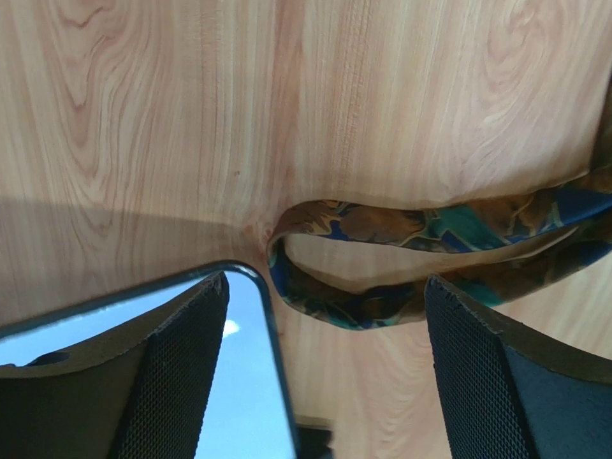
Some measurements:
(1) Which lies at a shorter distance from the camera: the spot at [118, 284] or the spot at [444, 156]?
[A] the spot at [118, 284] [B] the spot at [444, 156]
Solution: [B]
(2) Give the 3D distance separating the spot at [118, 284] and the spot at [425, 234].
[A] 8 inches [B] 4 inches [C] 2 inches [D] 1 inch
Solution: [A]
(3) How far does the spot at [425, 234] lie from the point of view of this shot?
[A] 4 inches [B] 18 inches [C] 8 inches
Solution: [C]
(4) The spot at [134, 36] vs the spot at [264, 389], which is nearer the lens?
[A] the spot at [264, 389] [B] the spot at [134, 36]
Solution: [B]
